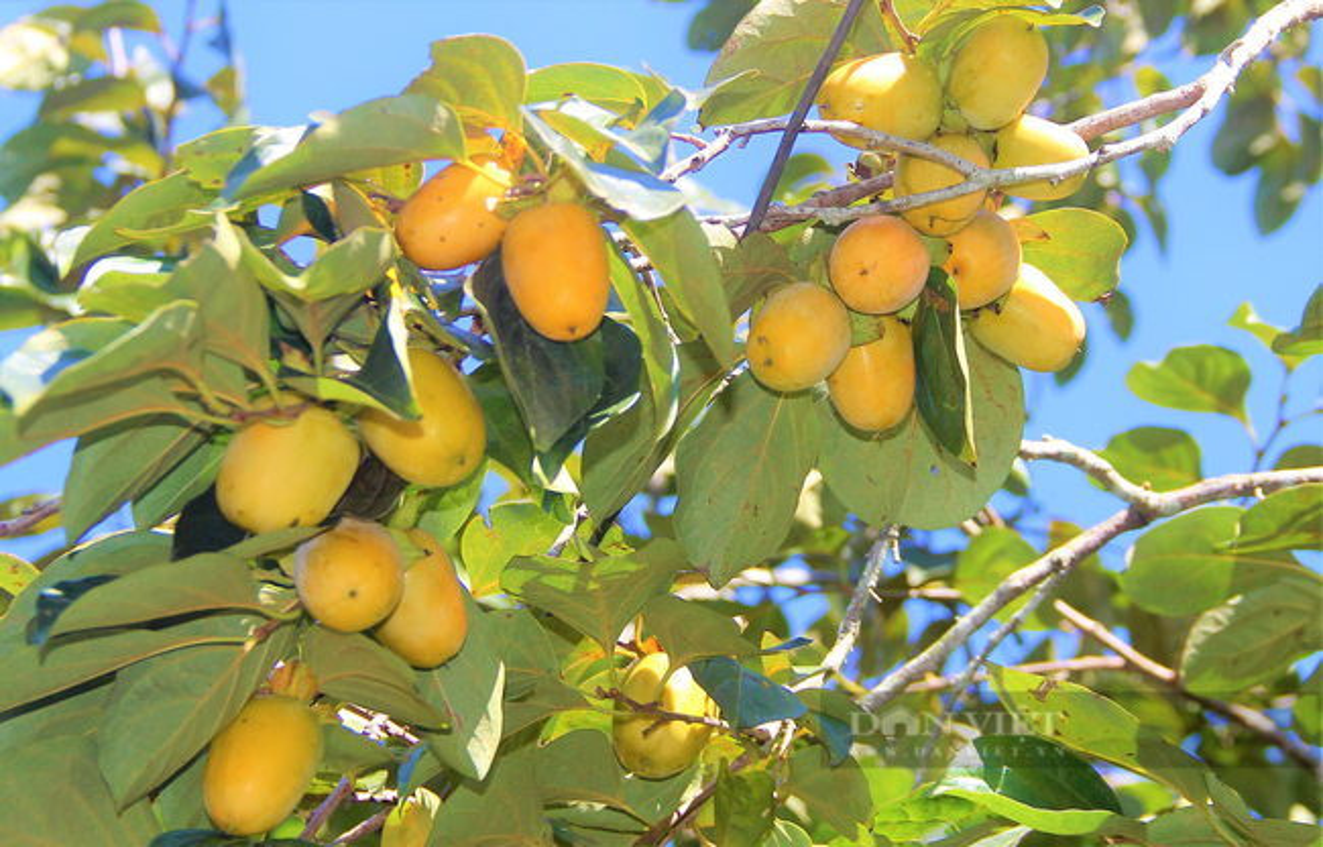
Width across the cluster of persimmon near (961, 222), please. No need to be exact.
16cm
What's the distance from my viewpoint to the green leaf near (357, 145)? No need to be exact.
60cm
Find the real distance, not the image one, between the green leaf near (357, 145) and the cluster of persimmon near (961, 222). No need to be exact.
30cm
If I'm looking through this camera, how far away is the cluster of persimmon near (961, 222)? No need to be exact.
74cm
